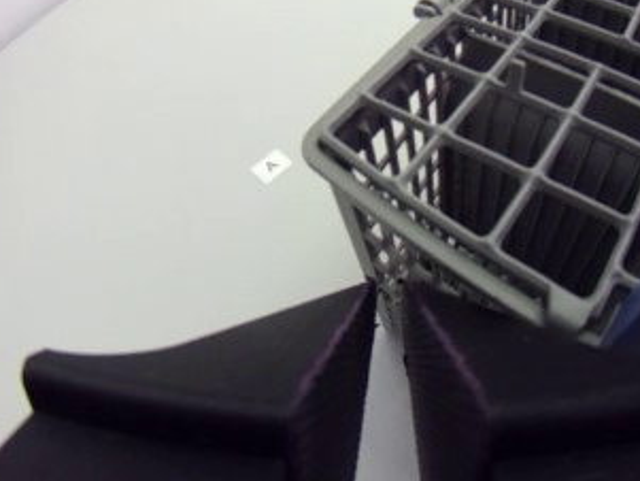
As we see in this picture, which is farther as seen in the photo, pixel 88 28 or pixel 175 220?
pixel 88 28

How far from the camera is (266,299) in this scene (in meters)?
0.212

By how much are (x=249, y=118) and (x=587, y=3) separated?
203 mm

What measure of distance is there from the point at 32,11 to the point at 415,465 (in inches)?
21.00

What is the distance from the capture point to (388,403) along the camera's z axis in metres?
0.179

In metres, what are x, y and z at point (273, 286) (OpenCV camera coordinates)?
(-0.021, 0.021, 0.214)

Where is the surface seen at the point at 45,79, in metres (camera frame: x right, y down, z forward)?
(-0.237, -0.123, 0.345)

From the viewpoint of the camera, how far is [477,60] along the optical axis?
0.094m

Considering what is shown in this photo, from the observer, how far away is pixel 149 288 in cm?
22.7

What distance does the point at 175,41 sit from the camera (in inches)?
12.73

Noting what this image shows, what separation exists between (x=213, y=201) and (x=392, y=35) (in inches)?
5.89

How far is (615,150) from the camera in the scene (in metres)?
0.075

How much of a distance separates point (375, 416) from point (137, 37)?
324mm

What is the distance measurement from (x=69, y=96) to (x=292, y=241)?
23.2 cm

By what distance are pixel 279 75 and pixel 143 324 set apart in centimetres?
16.4

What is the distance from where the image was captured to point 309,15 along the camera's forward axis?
30.5 cm

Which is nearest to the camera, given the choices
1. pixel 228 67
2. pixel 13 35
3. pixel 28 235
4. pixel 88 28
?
pixel 28 235

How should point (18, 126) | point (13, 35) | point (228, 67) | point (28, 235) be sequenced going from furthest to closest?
point (13, 35) → point (18, 126) → point (228, 67) → point (28, 235)

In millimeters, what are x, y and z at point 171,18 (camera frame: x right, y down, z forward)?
(-124, -171, 343)

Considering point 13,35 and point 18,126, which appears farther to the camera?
point 13,35

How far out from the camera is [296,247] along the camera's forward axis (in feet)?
0.723

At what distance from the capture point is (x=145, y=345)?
212 millimetres

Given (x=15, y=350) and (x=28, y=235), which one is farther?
(x=28, y=235)
